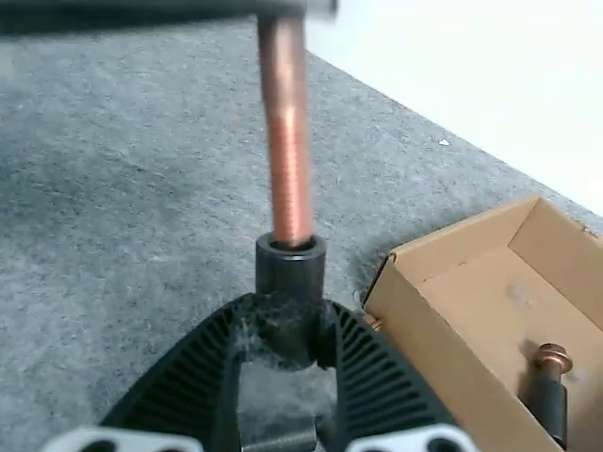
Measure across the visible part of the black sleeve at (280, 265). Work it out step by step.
Real size ≈ 1.7 cm
Edges: (255, 264), (324, 269)
Size in the image = sqrt((324 - 255)^2 + (269 - 264)^2) = 69 px
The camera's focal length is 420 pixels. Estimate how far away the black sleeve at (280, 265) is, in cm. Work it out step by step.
Depth = focal length * real size / size in the image = 420 * 1.7 / 69 = 10.3 cm
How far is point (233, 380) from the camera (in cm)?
9.6
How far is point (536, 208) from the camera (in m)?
0.312
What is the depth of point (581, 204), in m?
0.421
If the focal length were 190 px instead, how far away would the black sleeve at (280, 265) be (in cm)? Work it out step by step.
Depth = focal length * real size / size in the image = 190 * 1.7 / 69 = 4.7 cm
